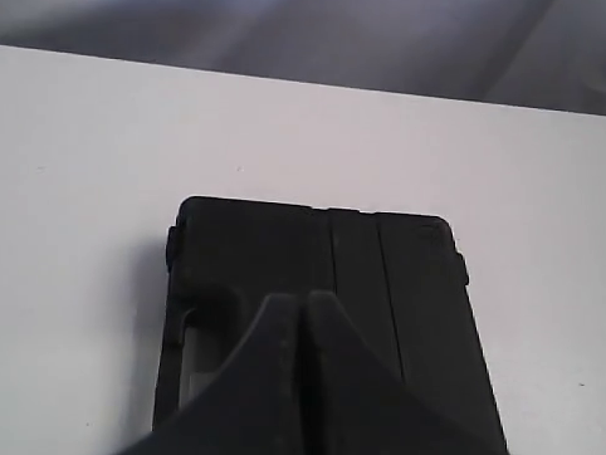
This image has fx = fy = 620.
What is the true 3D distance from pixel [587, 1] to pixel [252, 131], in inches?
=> 20.2 inches
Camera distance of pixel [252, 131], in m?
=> 0.584 meters
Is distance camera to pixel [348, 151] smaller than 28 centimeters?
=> no
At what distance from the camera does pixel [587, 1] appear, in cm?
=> 80.3 centimeters
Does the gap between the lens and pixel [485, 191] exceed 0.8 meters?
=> no
